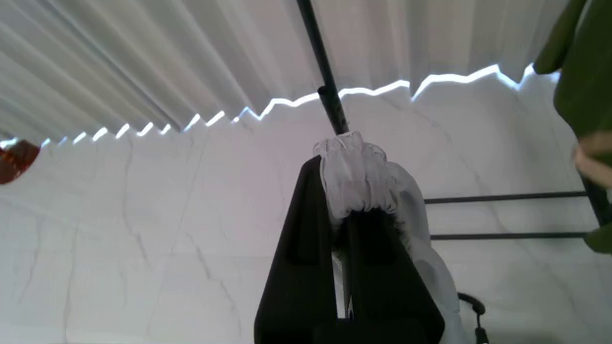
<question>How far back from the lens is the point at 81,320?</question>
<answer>Close to 1.433 metres.</answer>
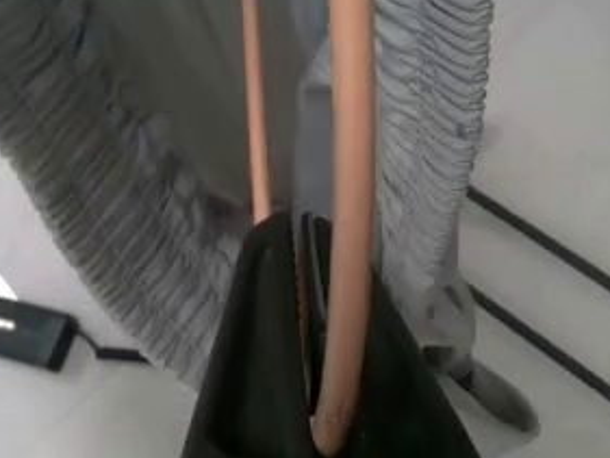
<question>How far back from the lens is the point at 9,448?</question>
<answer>Close to 1.091 metres.</answer>
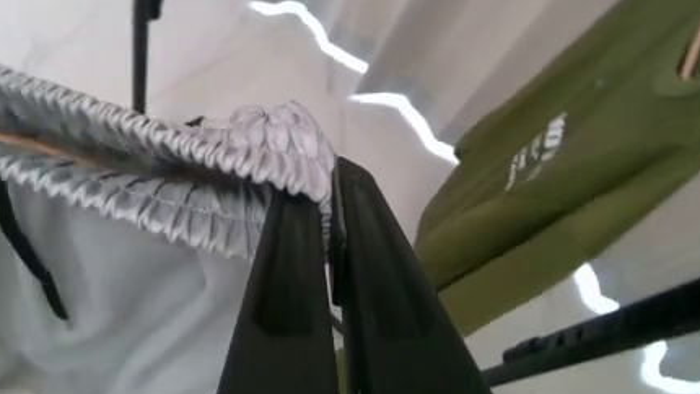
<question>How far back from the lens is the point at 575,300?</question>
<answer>Close to 1.454 metres.</answer>
